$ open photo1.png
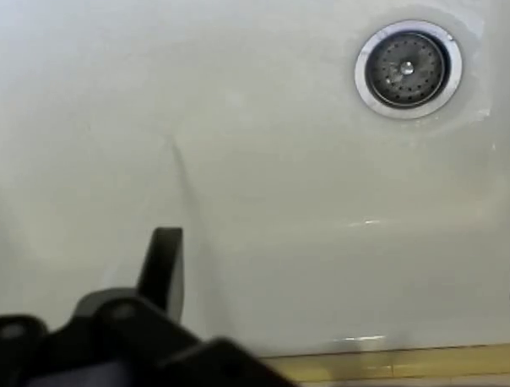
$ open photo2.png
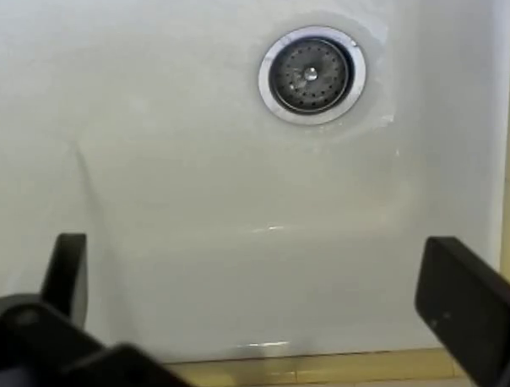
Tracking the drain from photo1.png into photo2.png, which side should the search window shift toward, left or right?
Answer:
left
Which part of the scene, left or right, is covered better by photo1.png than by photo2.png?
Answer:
left
